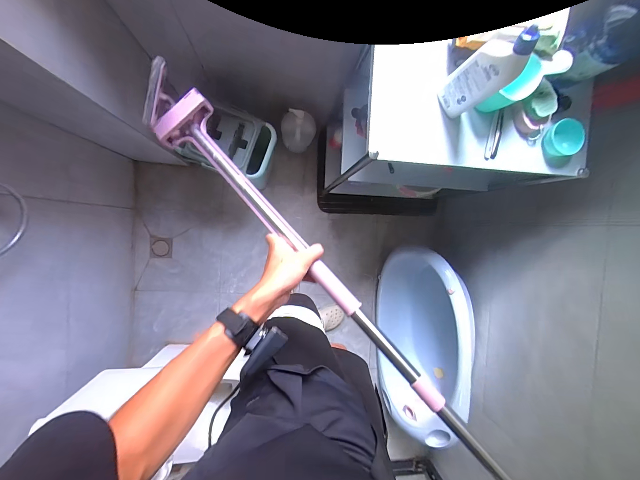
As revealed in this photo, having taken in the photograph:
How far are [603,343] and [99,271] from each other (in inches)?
66.15

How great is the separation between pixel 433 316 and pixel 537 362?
0.43 metres

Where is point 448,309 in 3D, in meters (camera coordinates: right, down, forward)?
(0.589, 0.321, 1.278)

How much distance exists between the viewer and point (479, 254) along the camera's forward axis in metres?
1.23

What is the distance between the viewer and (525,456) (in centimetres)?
104.5

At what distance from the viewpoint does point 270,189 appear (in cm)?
139.4

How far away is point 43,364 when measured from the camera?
831mm

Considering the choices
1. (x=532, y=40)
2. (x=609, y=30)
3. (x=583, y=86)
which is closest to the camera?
(x=532, y=40)

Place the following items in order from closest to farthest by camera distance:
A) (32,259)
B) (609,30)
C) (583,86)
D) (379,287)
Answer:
(609,30) < (583,86) < (32,259) < (379,287)

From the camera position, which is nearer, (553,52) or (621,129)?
(553,52)

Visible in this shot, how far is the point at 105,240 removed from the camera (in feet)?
3.59

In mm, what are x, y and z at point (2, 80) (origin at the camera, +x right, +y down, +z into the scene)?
(-744, -374, 653)

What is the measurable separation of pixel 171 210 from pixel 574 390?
1698 millimetres

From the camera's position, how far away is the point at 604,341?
0.78 m

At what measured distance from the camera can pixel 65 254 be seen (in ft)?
2.94

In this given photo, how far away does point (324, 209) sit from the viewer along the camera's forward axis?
1.46 metres

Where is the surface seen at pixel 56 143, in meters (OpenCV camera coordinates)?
(-0.794, -0.290, 0.838)

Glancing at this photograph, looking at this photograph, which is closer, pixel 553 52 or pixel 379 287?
pixel 553 52

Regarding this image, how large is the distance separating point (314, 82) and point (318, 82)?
0.02 m

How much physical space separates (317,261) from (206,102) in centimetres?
39.3

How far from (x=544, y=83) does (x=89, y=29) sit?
1.09 meters

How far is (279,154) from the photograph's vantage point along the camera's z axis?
1.36 meters

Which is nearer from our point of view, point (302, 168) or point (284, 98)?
point (284, 98)
